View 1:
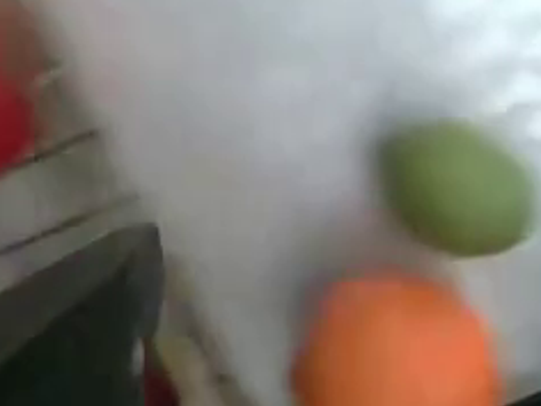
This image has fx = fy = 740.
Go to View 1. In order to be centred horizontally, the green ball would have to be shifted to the left.
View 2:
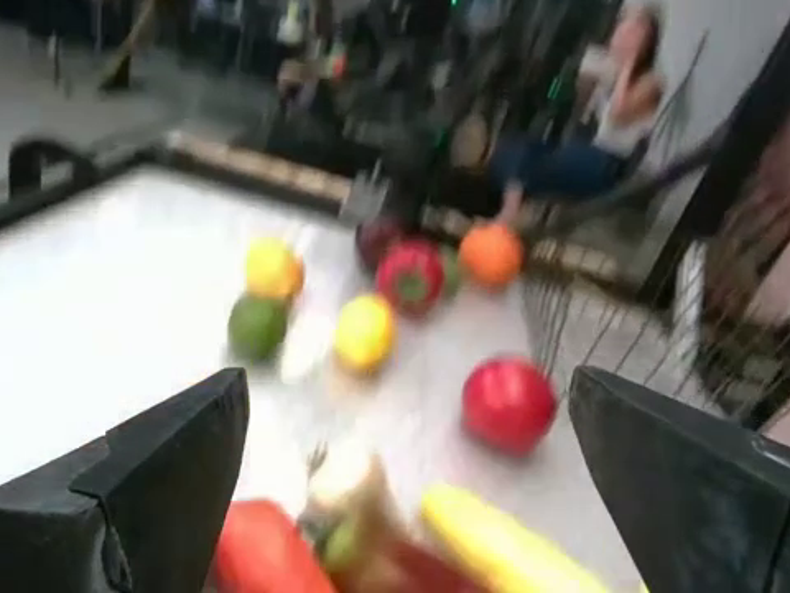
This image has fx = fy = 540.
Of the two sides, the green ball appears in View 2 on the left.
